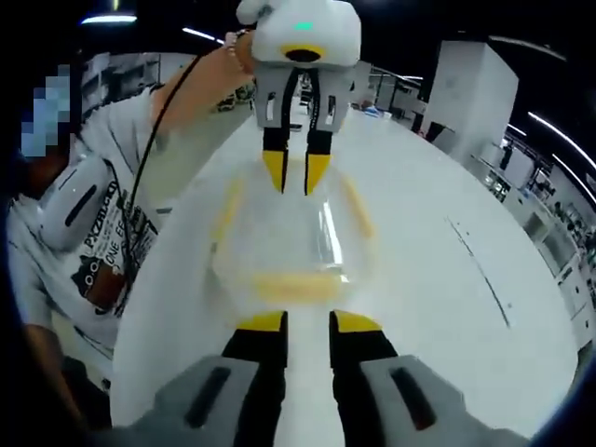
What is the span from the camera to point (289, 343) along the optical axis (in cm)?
17.0

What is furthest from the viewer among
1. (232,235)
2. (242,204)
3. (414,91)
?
(414,91)

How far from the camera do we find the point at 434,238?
32.1cm

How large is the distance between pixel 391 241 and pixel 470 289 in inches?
6.85

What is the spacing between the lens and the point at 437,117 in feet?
7.609

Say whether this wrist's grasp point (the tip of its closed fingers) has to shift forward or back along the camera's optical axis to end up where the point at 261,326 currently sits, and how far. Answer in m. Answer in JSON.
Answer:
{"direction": "back", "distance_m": 0.040}

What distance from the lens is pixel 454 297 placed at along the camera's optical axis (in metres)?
0.224

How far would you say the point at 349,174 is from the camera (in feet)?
1.512

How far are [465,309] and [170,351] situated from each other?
383 millimetres

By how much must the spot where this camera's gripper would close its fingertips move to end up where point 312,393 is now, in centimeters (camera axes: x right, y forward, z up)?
(-0.7, 0.4, -9.7)

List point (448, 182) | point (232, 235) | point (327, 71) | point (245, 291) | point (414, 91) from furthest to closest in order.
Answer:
point (414, 91), point (448, 182), point (232, 235), point (245, 291), point (327, 71)

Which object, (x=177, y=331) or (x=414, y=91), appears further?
(x=414, y=91)

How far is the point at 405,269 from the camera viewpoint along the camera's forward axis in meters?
0.259

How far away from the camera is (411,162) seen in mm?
643

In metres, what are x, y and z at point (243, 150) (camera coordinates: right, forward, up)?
(-0.176, 0.494, 0.209)

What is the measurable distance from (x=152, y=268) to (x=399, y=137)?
1.224 m

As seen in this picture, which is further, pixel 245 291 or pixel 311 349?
pixel 245 291

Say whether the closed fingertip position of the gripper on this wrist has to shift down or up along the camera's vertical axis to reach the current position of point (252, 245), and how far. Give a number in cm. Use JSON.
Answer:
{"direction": "up", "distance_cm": 3.0}

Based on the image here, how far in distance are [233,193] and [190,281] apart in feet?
0.626

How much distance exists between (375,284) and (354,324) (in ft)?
0.528

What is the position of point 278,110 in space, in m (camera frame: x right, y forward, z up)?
(-0.026, 0.157, 0.107)

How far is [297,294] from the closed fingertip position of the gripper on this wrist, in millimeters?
90

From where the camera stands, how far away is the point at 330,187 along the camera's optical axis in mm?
399

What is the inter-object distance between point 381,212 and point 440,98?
3386 mm

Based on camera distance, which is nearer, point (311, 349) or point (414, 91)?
point (311, 349)

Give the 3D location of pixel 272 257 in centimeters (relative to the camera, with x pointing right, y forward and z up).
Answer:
(-4.5, 24.8, -3.9)

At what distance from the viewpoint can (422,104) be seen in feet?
8.852
